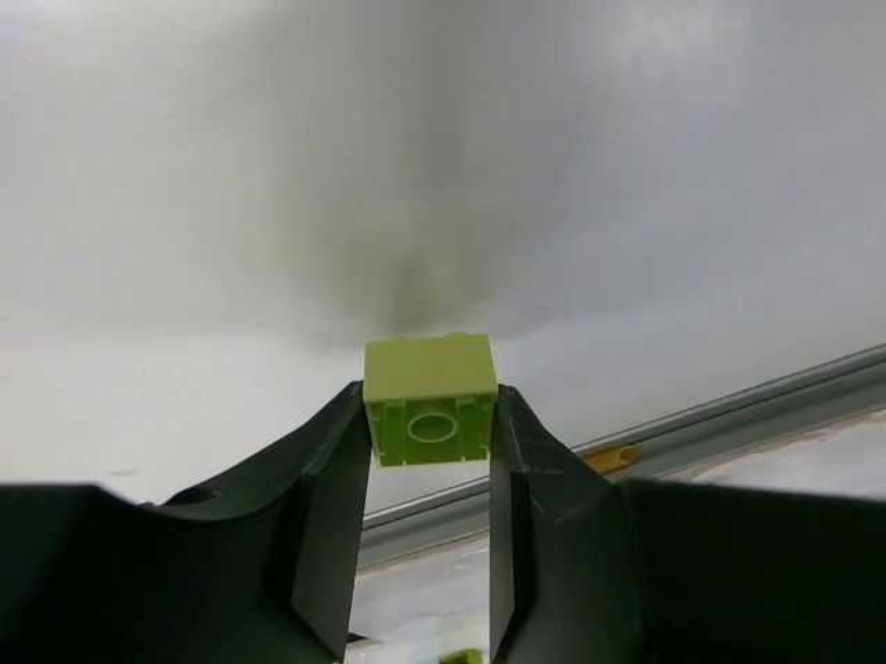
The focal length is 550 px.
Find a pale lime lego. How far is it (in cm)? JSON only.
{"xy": [429, 388], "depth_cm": 13.7}
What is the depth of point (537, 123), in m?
0.127
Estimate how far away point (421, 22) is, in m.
0.108
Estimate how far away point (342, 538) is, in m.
0.110
